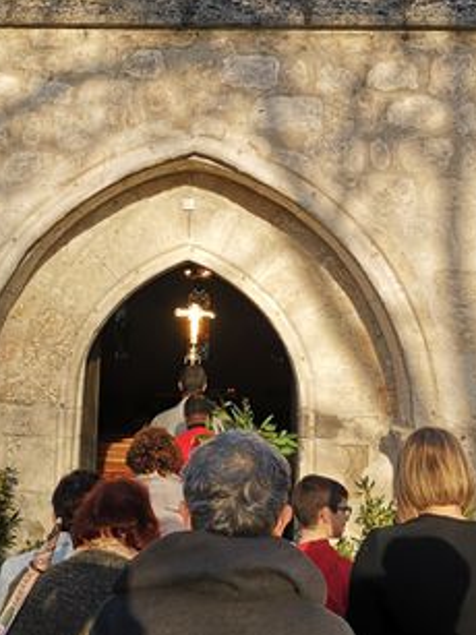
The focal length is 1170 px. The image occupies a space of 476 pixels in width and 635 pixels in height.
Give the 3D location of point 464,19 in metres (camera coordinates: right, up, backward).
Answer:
(1.15, 1.51, -5.98)

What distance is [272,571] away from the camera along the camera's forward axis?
7.19 ft

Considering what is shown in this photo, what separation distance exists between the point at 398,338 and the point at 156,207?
154 cm

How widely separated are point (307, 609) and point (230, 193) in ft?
14.5

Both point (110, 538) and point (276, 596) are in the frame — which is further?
point (110, 538)

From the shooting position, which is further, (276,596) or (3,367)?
(3,367)

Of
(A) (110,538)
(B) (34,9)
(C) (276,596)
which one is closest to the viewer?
(C) (276,596)

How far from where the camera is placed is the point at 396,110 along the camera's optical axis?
6066 mm

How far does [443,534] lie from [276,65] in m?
3.61

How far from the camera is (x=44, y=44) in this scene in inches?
238

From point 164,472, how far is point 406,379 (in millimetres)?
2175

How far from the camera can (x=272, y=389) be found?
13.3 meters

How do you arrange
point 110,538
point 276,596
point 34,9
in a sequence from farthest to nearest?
point 34,9, point 110,538, point 276,596

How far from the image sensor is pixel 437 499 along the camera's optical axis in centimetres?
304

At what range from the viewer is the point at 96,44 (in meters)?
6.07

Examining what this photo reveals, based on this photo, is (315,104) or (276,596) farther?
(315,104)

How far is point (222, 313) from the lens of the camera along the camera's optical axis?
499 inches

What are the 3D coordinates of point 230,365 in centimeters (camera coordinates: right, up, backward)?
(-9, -53, -1317)

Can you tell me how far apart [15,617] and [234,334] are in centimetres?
1019

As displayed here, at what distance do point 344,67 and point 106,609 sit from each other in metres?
4.34

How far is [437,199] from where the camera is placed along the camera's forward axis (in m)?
6.05

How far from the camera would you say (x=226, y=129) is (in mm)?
6067

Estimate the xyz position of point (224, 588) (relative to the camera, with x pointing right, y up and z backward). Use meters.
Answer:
(-0.03, -0.50, -2.18)
